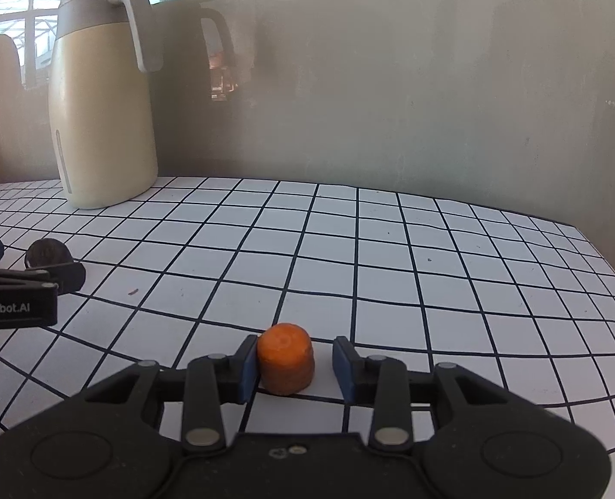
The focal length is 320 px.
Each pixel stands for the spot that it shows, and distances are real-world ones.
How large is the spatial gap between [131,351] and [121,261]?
0.105 metres

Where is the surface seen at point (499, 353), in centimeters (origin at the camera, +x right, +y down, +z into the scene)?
(12.3, 6.4, 17.1)

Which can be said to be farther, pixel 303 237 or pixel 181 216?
pixel 181 216

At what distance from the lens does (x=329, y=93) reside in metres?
0.357

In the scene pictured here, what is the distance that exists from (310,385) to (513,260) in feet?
0.761

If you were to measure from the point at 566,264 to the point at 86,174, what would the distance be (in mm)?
535

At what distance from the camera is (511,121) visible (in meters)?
0.329

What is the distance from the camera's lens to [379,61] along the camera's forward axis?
327mm

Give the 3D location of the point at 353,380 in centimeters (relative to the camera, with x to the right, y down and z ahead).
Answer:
(1.5, 4.0, 9.3)

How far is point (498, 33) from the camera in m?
0.275

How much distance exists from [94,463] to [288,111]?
15.64 inches

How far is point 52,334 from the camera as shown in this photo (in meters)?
0.163

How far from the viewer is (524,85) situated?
30.0 cm

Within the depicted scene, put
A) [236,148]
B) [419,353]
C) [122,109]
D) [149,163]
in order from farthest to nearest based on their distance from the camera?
1. [236,148]
2. [149,163]
3. [122,109]
4. [419,353]

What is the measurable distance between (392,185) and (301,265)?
22.0 centimetres

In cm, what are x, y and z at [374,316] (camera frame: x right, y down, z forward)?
(4.3, 4.3, 19.9)

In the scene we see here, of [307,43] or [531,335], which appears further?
[307,43]

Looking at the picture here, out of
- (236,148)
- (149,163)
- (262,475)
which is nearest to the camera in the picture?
(262,475)

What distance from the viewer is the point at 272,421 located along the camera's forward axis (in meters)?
0.135

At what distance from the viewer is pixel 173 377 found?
8.2 cm

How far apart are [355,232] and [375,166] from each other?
145 mm

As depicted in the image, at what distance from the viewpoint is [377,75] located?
33.7 centimetres

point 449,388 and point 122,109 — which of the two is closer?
point 449,388
